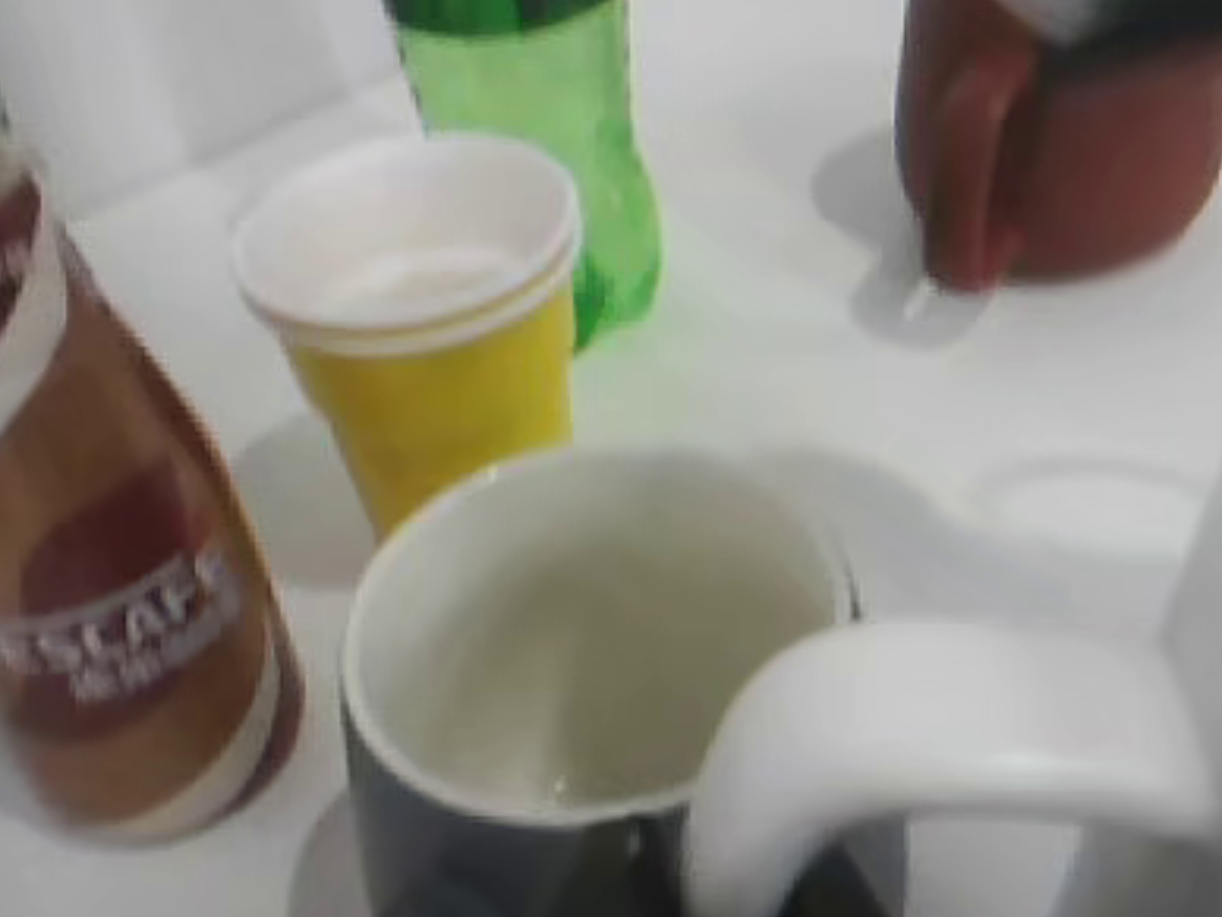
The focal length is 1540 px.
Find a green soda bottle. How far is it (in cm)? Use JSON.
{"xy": [505, 42], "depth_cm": 36.7}
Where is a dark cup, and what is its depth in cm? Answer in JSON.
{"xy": [584, 685], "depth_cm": 28.2}
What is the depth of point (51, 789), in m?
0.299
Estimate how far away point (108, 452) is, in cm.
26.2
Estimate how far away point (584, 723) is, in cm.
28.6
